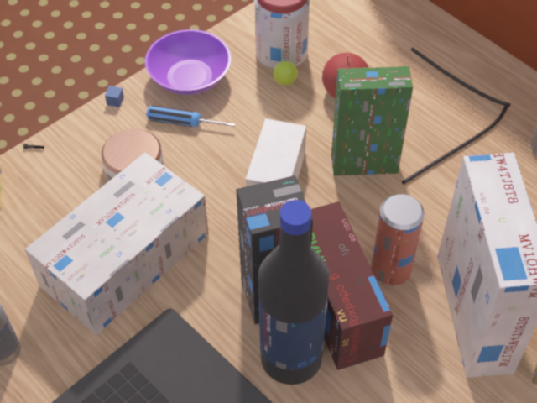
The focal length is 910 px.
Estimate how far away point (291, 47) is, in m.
1.37
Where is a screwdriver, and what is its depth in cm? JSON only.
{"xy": [177, 117], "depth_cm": 132.5}
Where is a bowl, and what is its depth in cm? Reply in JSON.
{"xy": [188, 61], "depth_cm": 141.4}
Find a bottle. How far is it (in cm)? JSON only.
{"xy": [293, 300], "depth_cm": 93.8}
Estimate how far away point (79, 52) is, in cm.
229.3
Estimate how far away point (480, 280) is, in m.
1.00
